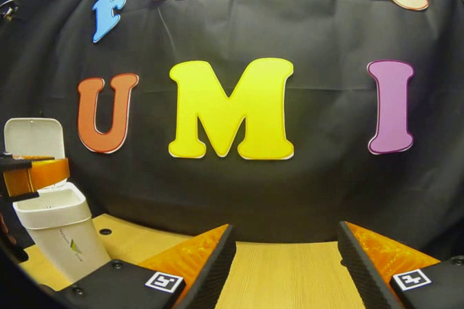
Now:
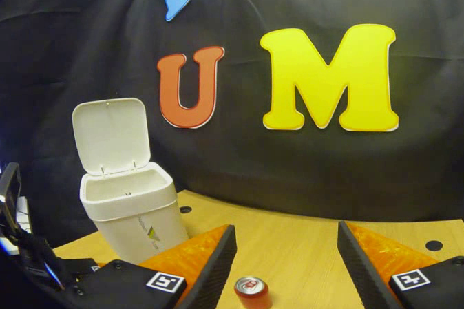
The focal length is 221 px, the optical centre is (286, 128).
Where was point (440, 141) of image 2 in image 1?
[337, 166]
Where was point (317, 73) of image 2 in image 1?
[218, 105]
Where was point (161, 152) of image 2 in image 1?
[78, 174]
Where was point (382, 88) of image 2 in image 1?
[277, 119]
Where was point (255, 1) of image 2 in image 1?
[172, 30]
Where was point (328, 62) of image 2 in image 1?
[228, 94]
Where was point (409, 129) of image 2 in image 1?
[305, 156]
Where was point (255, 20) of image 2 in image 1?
[169, 50]
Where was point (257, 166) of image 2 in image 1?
[164, 192]
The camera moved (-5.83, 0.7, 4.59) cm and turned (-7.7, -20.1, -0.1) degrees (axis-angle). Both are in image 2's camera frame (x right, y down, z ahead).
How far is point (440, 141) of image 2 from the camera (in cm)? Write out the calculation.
In image 1: (337, 166)
Lens distortion: too large to triangulate
Depth ~ 45.9 cm
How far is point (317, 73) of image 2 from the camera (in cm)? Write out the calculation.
In image 1: (218, 105)
Lens distortion: too large to triangulate
Depth ~ 54.0 cm
